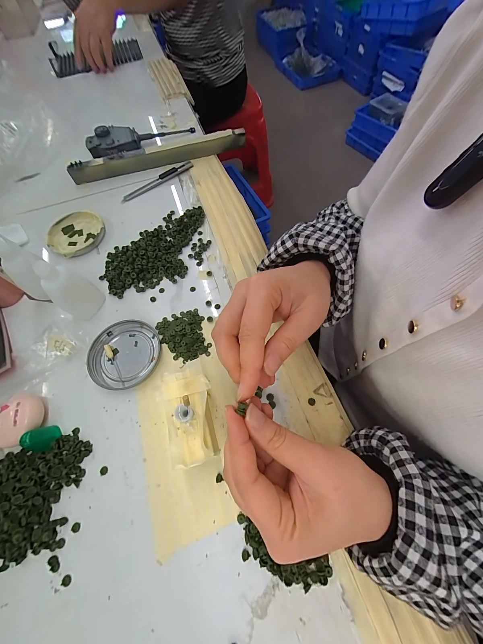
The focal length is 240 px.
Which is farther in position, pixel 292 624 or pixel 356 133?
pixel 356 133

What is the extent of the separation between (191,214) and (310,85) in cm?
241.3

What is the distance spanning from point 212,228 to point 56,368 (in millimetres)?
257

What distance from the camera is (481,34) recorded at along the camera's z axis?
15.8 centimetres

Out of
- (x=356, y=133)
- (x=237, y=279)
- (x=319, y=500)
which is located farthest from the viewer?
(x=356, y=133)

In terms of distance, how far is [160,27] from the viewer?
848 mm

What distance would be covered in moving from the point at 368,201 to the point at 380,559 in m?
0.326

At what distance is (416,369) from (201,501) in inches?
8.47

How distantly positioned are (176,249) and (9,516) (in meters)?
0.315

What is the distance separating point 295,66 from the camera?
6.696 ft

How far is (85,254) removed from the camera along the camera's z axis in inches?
13.72

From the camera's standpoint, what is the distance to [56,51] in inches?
25.07

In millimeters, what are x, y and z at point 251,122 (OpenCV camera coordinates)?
(47, -912, 1121)

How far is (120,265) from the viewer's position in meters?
0.329

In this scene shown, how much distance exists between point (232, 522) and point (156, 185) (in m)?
0.457

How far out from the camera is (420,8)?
1433 mm

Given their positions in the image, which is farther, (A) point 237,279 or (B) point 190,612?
(A) point 237,279

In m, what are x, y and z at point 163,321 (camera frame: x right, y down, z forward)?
(-0.094, 0.000, 0.294)

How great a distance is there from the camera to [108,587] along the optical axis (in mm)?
197

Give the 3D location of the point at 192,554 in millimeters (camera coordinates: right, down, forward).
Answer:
(-41, 193, 203)

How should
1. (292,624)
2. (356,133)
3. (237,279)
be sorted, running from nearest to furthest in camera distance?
(292,624)
(237,279)
(356,133)

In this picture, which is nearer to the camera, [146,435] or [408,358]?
[408,358]

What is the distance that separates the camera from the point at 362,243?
9.93 inches
